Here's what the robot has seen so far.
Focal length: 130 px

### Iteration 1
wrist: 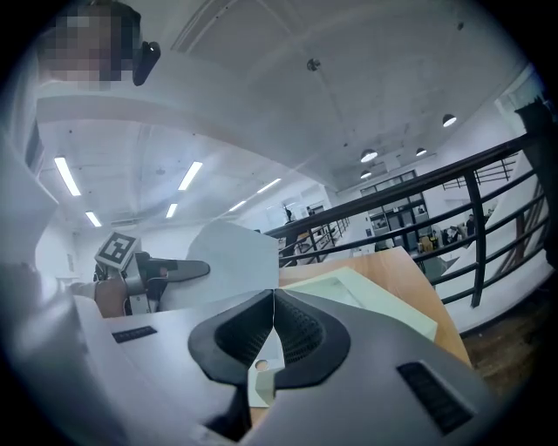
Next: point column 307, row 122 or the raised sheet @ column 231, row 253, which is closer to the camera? the raised sheet @ column 231, row 253

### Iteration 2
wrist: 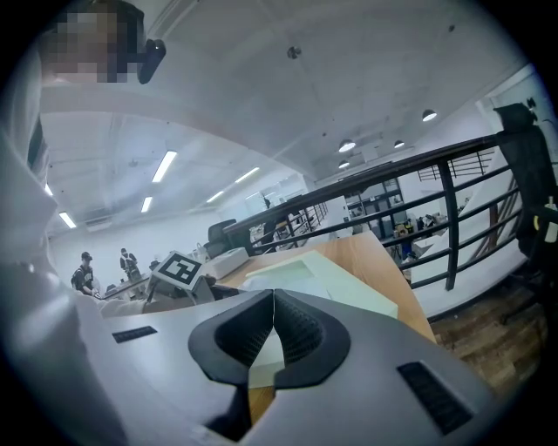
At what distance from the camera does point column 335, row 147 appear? 444.7 cm
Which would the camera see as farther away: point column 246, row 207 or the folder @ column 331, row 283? point column 246, row 207
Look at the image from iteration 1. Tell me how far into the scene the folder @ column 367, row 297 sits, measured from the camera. 20.9 cm
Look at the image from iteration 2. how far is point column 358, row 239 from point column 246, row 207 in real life 519.5 cm
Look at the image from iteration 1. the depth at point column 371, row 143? 359.2 cm
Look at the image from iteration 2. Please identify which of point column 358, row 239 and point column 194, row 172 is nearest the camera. point column 358, row 239
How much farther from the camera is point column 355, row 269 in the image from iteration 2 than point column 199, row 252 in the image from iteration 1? 6.4 cm
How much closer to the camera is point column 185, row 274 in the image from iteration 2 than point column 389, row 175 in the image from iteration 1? 440.9 cm
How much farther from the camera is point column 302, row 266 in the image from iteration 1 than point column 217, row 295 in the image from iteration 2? 53.5 cm
